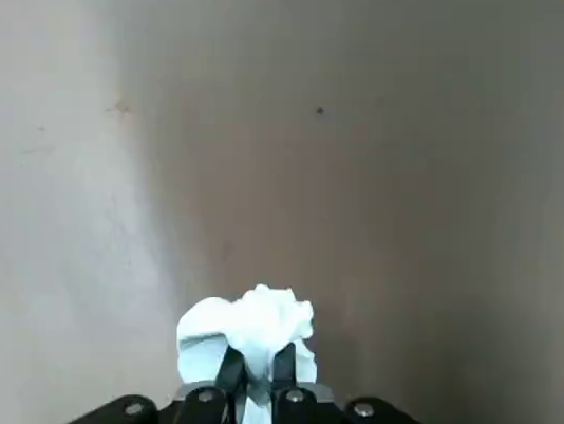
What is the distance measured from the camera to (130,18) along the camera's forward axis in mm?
200

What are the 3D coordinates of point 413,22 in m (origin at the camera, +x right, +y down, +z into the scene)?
(0.064, -0.092, 0.203)

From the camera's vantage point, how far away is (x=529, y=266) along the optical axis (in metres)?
0.238

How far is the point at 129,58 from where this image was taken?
20.5 cm

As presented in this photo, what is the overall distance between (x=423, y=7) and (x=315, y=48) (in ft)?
0.181

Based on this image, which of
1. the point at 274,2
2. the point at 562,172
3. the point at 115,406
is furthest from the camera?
the point at 562,172

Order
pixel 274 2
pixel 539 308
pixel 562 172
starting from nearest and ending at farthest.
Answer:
pixel 274 2 < pixel 562 172 < pixel 539 308

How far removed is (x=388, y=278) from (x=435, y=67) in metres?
0.117

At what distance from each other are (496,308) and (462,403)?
0.071 m

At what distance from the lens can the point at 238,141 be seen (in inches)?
8.52

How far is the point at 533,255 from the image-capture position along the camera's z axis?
236 millimetres

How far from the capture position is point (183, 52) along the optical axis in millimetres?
205

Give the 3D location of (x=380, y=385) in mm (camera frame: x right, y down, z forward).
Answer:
(63, 112, 257)

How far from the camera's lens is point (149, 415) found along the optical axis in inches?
4.06

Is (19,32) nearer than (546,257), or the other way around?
(19,32)

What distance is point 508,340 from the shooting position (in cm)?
25.1

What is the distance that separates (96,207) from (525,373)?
0.925ft

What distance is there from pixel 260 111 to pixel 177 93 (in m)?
0.042

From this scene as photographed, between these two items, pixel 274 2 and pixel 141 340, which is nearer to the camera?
pixel 274 2

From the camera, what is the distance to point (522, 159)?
22.2cm

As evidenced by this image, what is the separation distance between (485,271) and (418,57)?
12.7 cm

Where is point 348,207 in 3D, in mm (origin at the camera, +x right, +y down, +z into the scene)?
(36, -2, 227)

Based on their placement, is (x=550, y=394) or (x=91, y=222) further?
(x=550, y=394)
